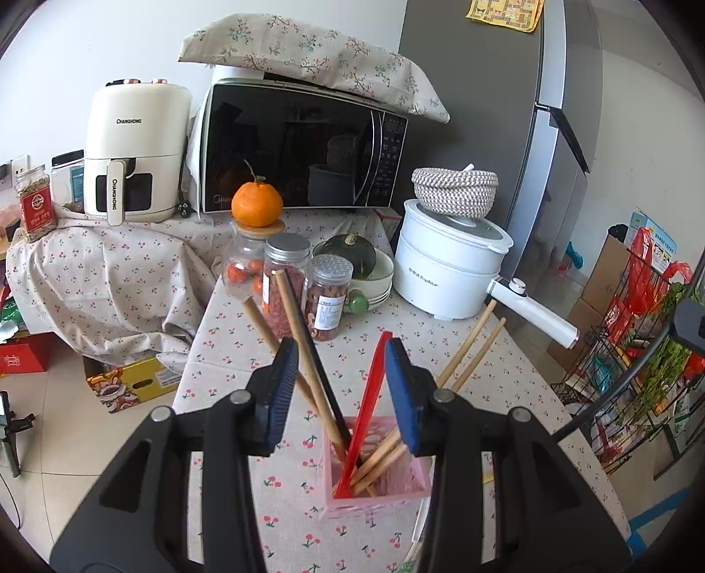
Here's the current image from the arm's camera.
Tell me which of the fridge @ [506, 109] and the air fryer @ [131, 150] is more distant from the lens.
the fridge
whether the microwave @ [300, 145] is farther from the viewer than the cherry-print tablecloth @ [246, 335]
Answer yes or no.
yes
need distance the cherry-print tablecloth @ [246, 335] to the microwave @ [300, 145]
358 millimeters
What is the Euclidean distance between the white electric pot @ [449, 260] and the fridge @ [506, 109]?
453 millimeters
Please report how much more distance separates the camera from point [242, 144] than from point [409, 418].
341 millimeters
